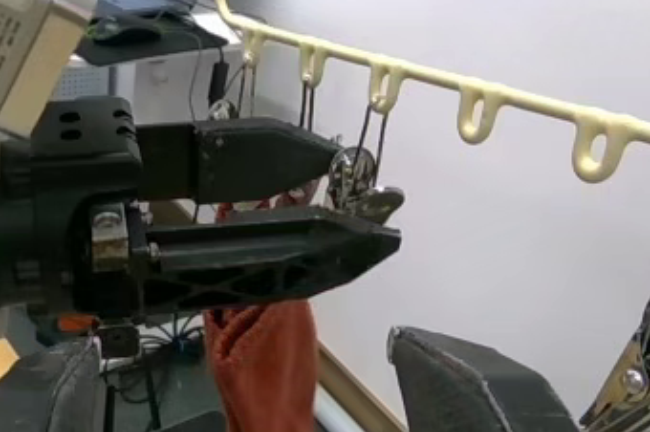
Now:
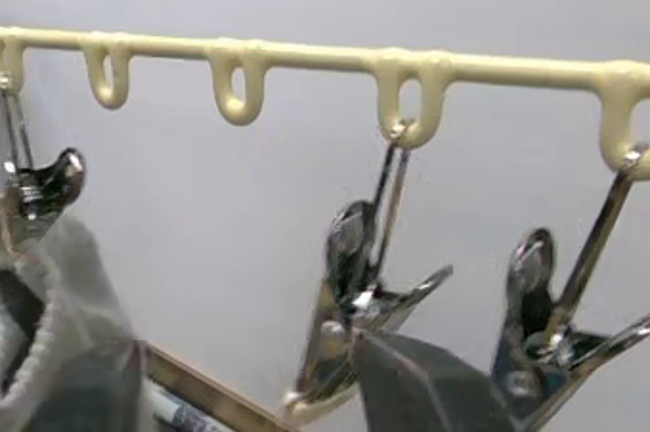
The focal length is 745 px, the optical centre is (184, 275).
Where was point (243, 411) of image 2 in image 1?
out of view
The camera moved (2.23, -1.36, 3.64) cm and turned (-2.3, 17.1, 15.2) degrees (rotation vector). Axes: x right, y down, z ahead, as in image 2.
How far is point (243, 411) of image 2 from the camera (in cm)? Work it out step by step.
Match in image 1: out of view, so can't triangulate
Depth ≈ 122.2 cm
